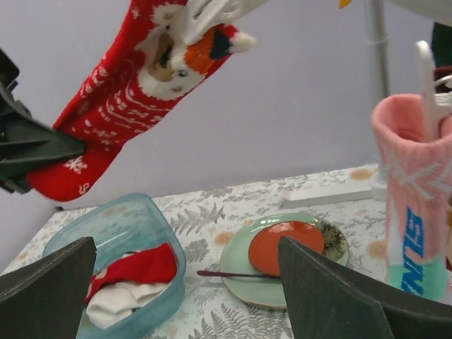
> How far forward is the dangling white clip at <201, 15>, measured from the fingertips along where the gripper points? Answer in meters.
0.079 m.
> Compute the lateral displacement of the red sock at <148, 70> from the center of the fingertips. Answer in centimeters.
2.2 cm to the left.
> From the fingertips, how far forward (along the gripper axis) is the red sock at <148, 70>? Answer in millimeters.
100 mm.
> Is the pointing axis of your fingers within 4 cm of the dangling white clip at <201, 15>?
No.
